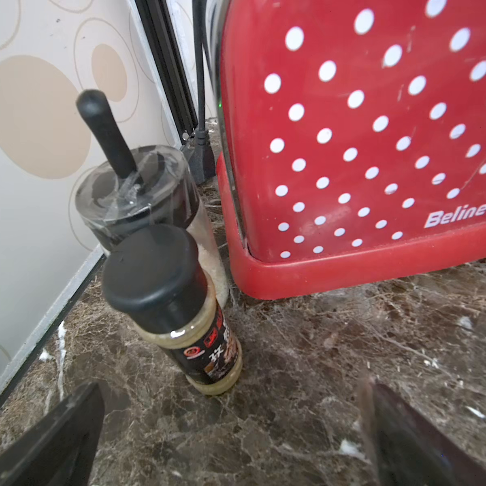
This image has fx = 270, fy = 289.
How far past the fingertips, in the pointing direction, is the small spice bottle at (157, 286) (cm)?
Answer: 2.1 cm ahead.
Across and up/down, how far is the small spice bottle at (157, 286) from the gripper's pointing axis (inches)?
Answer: It's 1.1 in to the left and 1.2 in up.
